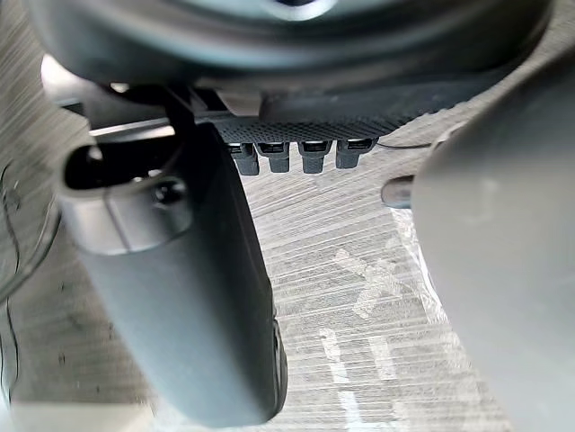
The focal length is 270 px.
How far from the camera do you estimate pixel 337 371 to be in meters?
0.71

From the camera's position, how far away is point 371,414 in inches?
27.20

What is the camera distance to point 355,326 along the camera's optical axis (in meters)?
0.68

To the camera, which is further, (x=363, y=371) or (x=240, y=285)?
(x=363, y=371)

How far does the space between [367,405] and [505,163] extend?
0.74m

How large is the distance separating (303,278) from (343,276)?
107mm

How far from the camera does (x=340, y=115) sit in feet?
0.22

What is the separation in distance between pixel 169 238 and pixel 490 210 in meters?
0.18

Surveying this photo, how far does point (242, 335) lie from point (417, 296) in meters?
0.63

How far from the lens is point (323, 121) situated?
0.246ft

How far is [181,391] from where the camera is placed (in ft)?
0.24

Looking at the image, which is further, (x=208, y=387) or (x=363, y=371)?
(x=363, y=371)

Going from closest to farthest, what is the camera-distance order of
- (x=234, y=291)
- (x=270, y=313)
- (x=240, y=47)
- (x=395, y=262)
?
(x=240, y=47), (x=234, y=291), (x=270, y=313), (x=395, y=262)

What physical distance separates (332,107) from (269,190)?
2.165 ft

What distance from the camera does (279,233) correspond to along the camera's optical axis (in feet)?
2.36

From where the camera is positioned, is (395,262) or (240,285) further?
(395,262)

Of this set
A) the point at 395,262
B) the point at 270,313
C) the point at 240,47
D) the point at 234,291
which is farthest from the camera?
the point at 395,262

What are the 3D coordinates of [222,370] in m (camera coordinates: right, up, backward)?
(-0.019, -0.040, -0.073)

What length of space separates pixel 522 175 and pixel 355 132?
0.12 meters

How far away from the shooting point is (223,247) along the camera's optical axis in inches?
2.44

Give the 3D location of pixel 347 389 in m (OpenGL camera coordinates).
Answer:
(0.142, -0.437, -0.707)

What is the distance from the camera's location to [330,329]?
0.70 meters

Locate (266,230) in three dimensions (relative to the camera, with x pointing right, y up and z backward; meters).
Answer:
(-0.070, -0.028, -0.733)
